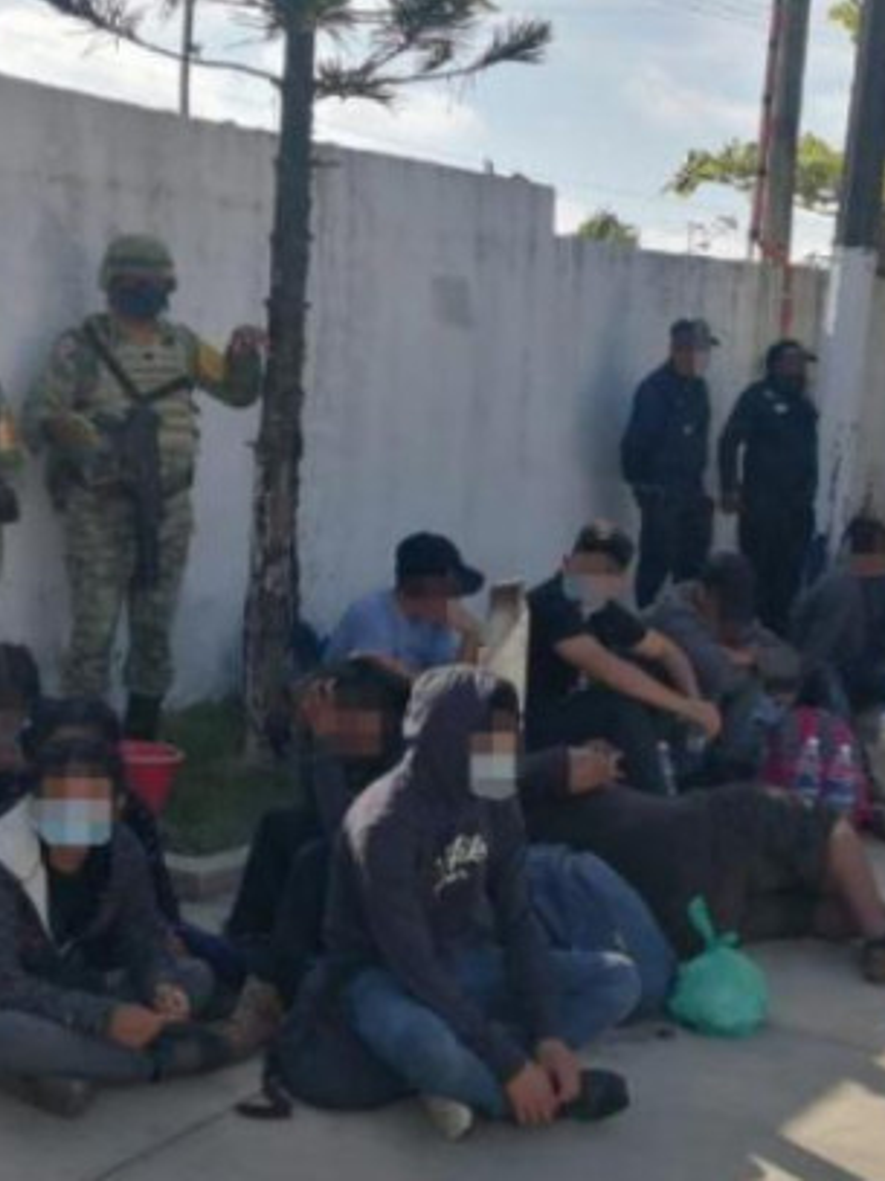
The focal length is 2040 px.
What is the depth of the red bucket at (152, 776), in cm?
623.8
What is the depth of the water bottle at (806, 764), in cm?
715.6
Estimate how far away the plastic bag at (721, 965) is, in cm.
535.9
